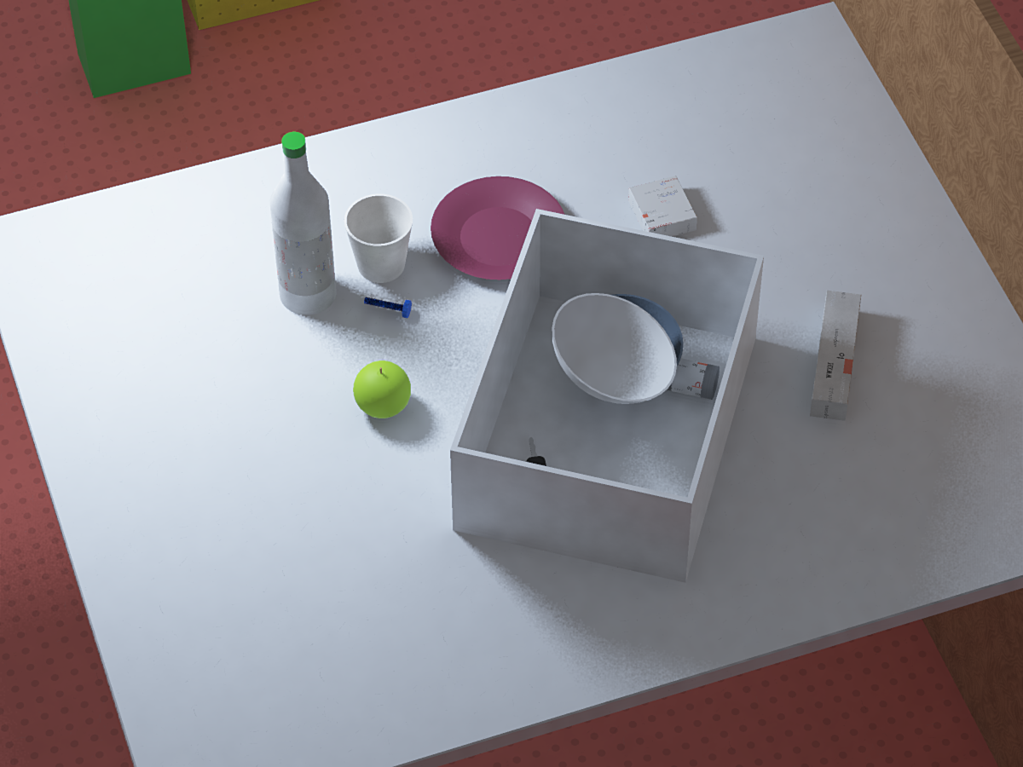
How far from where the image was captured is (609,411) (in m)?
3.752

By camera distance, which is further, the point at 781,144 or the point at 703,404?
the point at 781,144

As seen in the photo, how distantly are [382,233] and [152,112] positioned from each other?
1.454 meters

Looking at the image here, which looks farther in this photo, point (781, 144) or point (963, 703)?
point (963, 703)

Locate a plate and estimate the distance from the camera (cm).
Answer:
(488, 224), 394.6 cm

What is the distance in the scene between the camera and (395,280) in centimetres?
389.1

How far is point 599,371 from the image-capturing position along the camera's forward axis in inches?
145.02

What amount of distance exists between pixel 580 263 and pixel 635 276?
75 millimetres

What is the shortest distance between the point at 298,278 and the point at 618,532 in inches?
22.65

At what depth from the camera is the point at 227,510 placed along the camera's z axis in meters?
3.662

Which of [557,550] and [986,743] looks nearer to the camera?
[557,550]

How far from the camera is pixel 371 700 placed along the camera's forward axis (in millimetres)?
3492

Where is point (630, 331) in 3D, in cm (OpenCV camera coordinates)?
(15.2, -6.6, 372.2)

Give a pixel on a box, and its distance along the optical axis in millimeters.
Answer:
[835, 355], 3764 millimeters

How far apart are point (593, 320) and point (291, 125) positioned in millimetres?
1643

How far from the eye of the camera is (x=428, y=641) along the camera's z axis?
3542mm

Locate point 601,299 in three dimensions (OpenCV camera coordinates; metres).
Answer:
(0.115, -0.107, 3.707)

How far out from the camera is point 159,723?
3.473 meters

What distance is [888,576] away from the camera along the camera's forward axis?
359.8 centimetres
